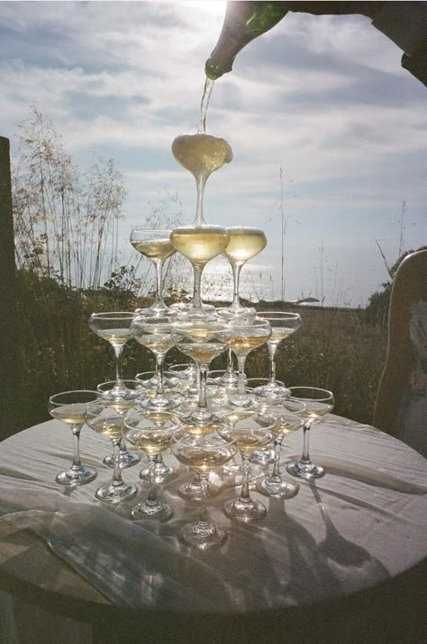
<question>Distance from the surface at (137, 535) to the glass filled with champagne at (203, 465)?
Options: 22.7 centimetres | 12.0 centimetres | 3.4 centimetres | 6.4 centimetres</question>
<answer>12.0 centimetres</answer>
<question>Hey, which is nearer the camera, the surface at (406, 38) or the glass filled with champagne at (203, 465)?
Options: the glass filled with champagne at (203, 465) | the surface at (406, 38)</question>
<answer>the glass filled with champagne at (203, 465)</answer>
<question>Tell me the distance from the viewpoint to the glass foot at (203, 535).
Options: 95.9 centimetres | 47.7 centimetres</question>
<answer>95.9 centimetres</answer>
<question>How far away from the viewer does the surface at (137, 535) sit?
Options: 94.6 centimetres | 45.5 centimetres</question>
<answer>94.6 centimetres</answer>
<question>what depth is the surface at (188, 456) at
Options: 96.5 centimetres | 194.1 centimetres</question>
<answer>96.5 centimetres</answer>
<question>Let me know the depth of the surface at (349, 494).
Options: 24.1 centimetres | 108.7 centimetres | 51.1 centimetres</question>
<answer>108.7 centimetres</answer>
<question>Let me check the distance from the surface at (406, 38) to the glass foot at (203, 535).
Options: 45.6 centimetres | 87.3 centimetres | 167.0 centimetres | 319.5 centimetres</question>
<answer>87.3 centimetres</answer>
